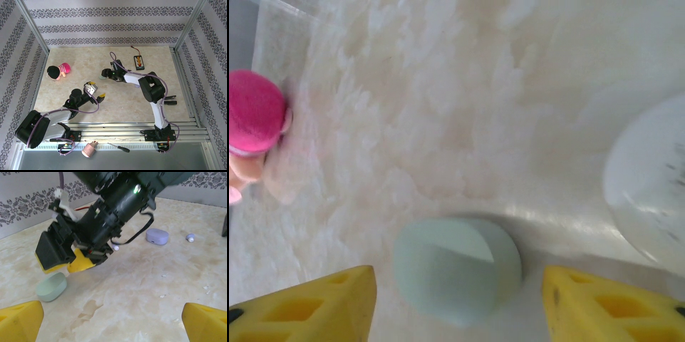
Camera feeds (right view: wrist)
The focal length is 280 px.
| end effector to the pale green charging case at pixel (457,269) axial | 0.5 inches. |
